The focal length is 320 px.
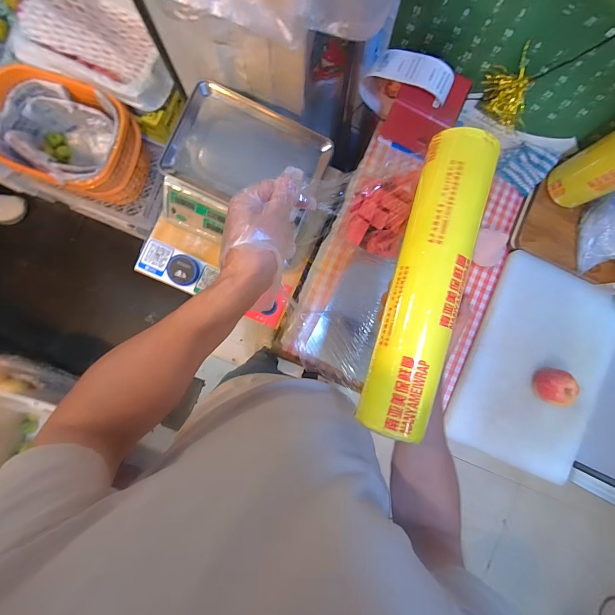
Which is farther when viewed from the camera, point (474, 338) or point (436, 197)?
point (474, 338)

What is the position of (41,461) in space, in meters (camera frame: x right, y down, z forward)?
(-0.198, 0.116, 0.246)

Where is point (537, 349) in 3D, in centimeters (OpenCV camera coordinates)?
(51.0, 9.6, 68.4)

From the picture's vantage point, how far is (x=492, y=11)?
1.712 feet

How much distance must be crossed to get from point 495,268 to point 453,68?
410 millimetres

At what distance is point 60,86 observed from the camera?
100.4cm

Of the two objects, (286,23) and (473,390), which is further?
(473,390)

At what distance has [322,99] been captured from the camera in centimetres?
87.1

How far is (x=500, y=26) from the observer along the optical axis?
0.536m

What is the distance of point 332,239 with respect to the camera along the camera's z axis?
70.7 cm

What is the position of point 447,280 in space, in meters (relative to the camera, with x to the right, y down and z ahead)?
(0.162, -0.030, 0.365)

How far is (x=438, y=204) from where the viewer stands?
1.215ft

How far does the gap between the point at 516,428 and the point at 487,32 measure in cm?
75.7

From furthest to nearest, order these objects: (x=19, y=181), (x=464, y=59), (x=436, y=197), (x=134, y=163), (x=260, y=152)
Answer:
(x=19, y=181), (x=134, y=163), (x=260, y=152), (x=464, y=59), (x=436, y=197)

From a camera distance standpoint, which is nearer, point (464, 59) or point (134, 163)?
point (464, 59)

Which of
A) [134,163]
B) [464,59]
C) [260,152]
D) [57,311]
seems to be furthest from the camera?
[57,311]

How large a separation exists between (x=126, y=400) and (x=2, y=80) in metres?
1.220

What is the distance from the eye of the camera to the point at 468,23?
1.802 feet

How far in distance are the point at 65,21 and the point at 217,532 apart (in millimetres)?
1353

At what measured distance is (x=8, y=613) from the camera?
0.480 ft

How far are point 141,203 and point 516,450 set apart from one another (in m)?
1.359

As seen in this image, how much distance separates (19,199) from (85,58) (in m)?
0.815

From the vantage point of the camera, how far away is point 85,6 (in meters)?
1.007
